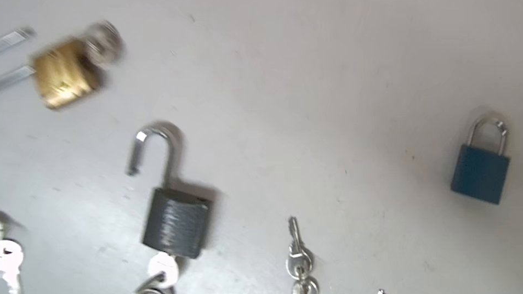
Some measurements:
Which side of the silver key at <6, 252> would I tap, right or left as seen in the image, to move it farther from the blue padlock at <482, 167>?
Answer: Right
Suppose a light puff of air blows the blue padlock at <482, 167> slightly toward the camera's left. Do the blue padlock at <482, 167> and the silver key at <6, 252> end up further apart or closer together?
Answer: Closer together
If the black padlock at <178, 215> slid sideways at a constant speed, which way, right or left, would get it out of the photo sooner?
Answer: Left
